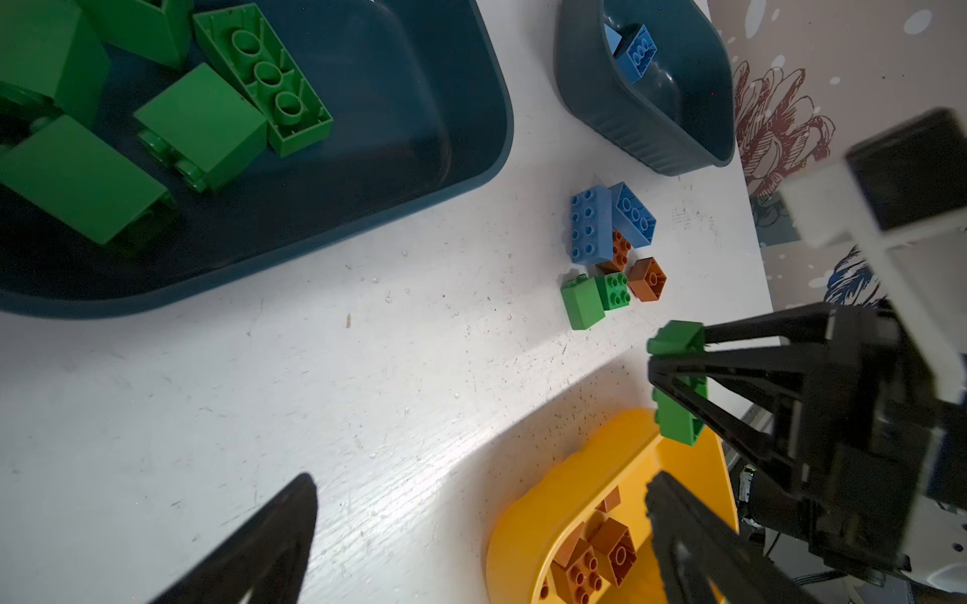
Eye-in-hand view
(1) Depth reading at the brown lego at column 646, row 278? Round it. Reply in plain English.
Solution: The camera is 14 inches from the brown lego at column 646, row 278.
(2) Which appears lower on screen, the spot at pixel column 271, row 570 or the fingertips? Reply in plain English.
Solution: In the photo, the spot at pixel column 271, row 570 appears lower than the fingertips.
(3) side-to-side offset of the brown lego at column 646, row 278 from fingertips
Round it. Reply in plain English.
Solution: Probably 7 inches to the right.
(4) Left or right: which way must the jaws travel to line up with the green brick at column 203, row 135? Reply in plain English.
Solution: From what I can see, left.
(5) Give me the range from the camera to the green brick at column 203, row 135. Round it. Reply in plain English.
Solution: About 6 inches.
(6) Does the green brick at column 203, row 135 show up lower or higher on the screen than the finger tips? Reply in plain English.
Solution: The green brick at column 203, row 135 is higher in the image.
